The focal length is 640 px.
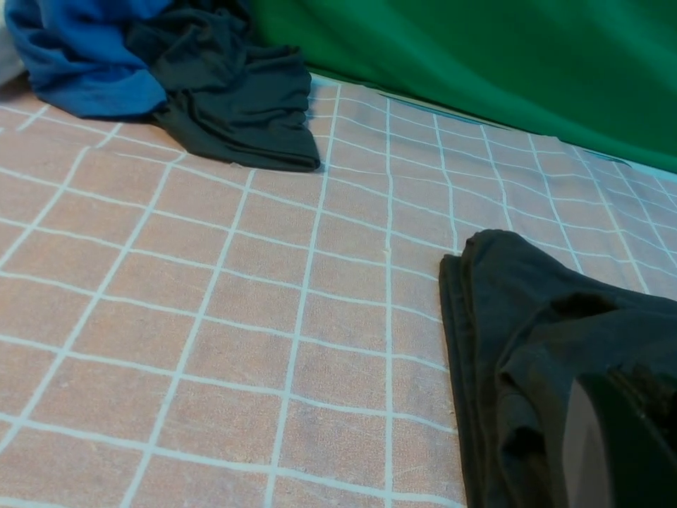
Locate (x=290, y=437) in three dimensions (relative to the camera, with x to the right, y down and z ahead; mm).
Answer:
(-20, 78, 273)

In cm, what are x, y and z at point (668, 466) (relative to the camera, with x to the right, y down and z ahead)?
(4.6, 3.0, 8.6)

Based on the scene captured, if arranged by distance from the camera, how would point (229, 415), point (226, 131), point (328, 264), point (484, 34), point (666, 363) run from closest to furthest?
point (229, 415), point (666, 363), point (328, 264), point (226, 131), point (484, 34)

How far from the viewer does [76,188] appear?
384 mm

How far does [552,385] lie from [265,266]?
0.556 ft

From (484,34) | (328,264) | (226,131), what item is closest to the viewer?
(328,264)

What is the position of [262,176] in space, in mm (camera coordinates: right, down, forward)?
(-52, -53, 446)

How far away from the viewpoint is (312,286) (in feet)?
1.183

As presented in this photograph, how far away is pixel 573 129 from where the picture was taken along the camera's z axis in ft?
2.149

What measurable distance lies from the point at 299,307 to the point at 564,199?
0.305 meters

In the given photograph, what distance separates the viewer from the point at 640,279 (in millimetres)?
463

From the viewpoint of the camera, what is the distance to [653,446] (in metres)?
0.090

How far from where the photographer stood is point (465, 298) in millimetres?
378

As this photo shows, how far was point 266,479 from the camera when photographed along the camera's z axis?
253 millimetres

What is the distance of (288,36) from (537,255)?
0.338 metres

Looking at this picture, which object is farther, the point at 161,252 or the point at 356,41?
the point at 356,41

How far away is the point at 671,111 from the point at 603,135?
0.070 m

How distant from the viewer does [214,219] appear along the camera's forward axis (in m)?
0.391

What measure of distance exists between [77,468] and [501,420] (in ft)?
0.561

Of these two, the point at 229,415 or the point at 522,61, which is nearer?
the point at 229,415

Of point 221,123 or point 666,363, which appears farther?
point 221,123

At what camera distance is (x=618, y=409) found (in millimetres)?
98

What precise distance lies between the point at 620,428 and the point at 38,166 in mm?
378
